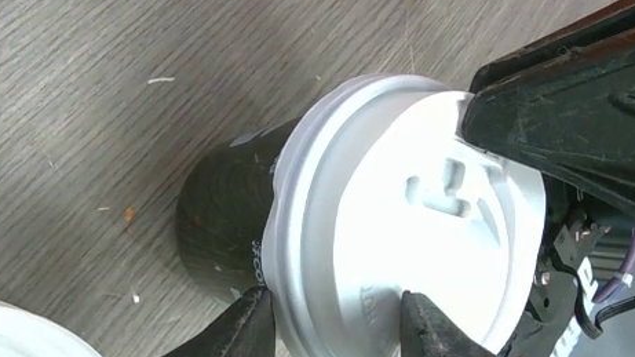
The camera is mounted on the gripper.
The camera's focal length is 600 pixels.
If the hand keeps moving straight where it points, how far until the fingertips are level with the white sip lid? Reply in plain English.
Estimated 13 millimeters.

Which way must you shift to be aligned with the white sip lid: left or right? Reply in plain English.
Right.

